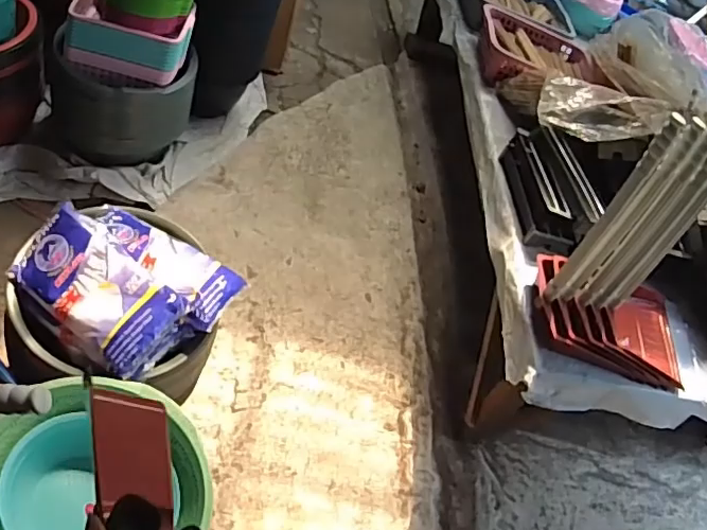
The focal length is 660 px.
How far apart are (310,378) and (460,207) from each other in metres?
0.789

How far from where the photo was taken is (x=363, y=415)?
5.129ft

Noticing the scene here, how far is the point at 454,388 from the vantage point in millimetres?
1702

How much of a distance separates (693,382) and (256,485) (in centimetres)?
109.0

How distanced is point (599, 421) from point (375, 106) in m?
1.312

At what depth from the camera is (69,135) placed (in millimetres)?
1643

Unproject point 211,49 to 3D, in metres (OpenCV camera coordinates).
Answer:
(-0.379, -0.623, 1.779)

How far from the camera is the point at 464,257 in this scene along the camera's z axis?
1.940 m

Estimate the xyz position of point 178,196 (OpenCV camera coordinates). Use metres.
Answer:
(-0.487, -0.194, 1.788)

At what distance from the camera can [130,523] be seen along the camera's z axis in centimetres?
35.8

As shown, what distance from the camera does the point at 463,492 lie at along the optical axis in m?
1.551

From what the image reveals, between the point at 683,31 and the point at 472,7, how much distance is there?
3.579 feet

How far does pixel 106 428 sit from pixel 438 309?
1544 mm

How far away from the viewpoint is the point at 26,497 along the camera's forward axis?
87.9 cm

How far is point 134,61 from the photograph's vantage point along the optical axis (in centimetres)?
149.2

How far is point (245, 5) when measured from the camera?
1.726 m

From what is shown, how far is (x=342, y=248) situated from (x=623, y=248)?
0.856 meters

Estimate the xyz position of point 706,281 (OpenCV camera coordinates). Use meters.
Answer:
(0.945, 0.022, 1.539)
